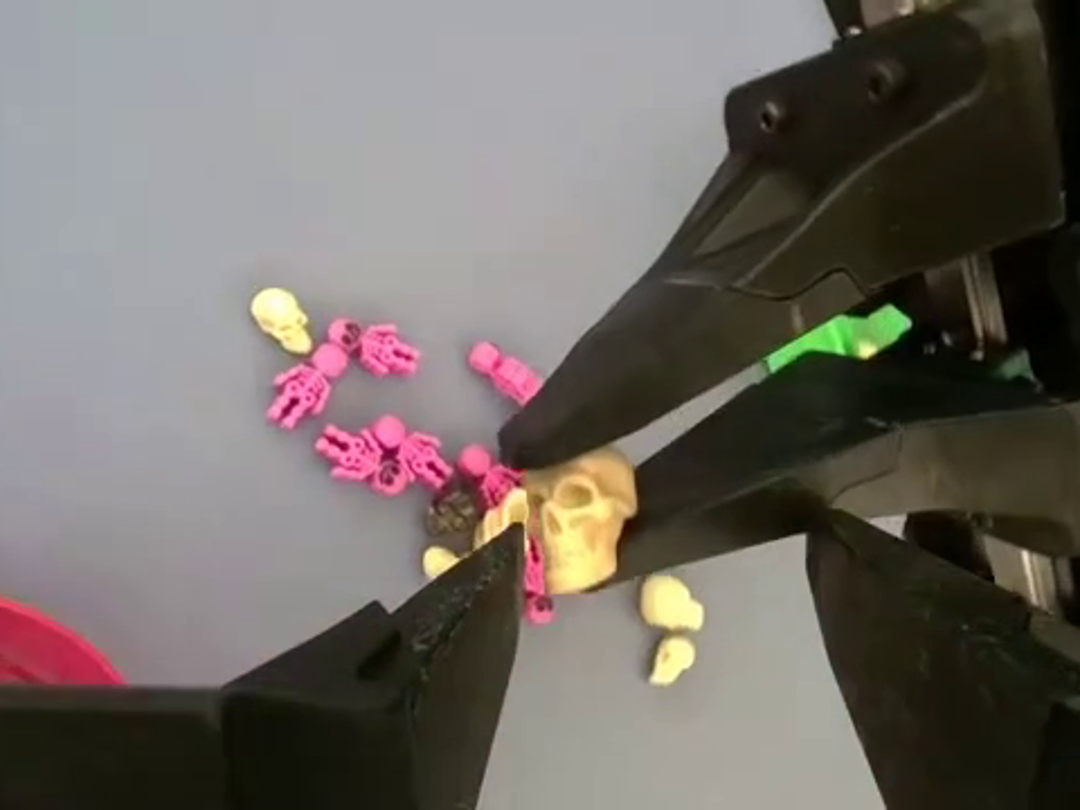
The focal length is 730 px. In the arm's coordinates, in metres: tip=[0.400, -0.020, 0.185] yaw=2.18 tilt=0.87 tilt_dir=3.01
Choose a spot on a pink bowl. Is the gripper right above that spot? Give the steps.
Pink bowl: pixel (32, 651)
Going straight down, the gripper lands at: (654, 540)
Offset right in the picture ≈ -0.068 m
Offset up in the picture ≈ -0.023 m
Picture right, in the arm's axes = (cos(yaw), sin(yaw)) = (cos(2.18), sin(2.18)) = (-0.572, 0.820)
Picture up, in the arm's axes = (-sin(yaw), cos(yaw)) = (-0.820, -0.572)
Move = offset right × picture right + offset up × picture up = -0.068 × (-0.572, 0.820) + (-0.023) × (-0.820, -0.572) = (0.058, -0.043) m
Goal = tip + move = (0.400, -0.020) + (0.058, -0.043) = (0.458, -0.063) m
Length of the move = √(0.058² + (-0.043)²) = 0.072 m
Lined up (within 0.02 m)? 0.072 ≥ 0.02, so no
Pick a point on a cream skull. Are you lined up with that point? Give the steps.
Cream skull: pixel (583, 491)
Going straight down, the gripper lands at: (654, 540)
Offset right in the picture ≈ -0.014 m
Offset up in the picture ≈ 0.006 m
Picture right, in the arm's axes = (cos(yaw), sin(yaw)) = (cos(2.18), sin(2.18)) = (-0.572, 0.820)
Picture up, in the arm's axes = (-sin(yaw), cos(yaw)) = (-0.820, -0.572)
Move = offset right × picture right + offset up × picture up = -0.014 × (-0.572, 0.820) + 0.006 × (-0.820, -0.572) = (0.003, -0.015) m
Goal = tip + move = (0.400, -0.020) + (0.003, -0.015) = (0.403, -0.035) m
Length of the move = √(0.003² + (-0.015)²) = 0.015 m
Lined up (within 0.02 m)? 0.015 < 0.02, so yes
